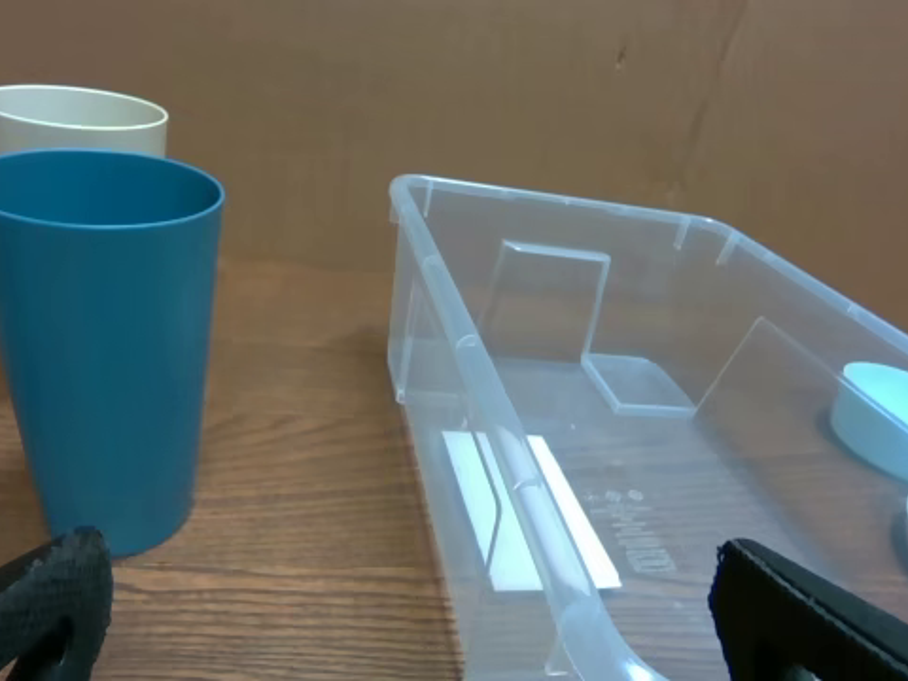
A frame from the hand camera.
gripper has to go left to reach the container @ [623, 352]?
No

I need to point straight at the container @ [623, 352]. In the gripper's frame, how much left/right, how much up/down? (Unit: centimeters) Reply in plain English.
It's 17.0 centimeters right and 15.9 centimeters down.

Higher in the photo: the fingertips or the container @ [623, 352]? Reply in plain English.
In the photo, the container @ [623, 352] appears higher than the fingertips.

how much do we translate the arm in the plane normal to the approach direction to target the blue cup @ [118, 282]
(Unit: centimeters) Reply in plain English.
I'd say 9.9 centimeters left and 0.0 centimeters up.

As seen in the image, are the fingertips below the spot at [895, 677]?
No.

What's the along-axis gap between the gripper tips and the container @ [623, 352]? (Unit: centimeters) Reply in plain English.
38.2 centimeters or so.

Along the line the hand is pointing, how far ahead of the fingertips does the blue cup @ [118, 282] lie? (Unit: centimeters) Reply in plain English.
The blue cup @ [118, 282]: 12.1 centimeters.

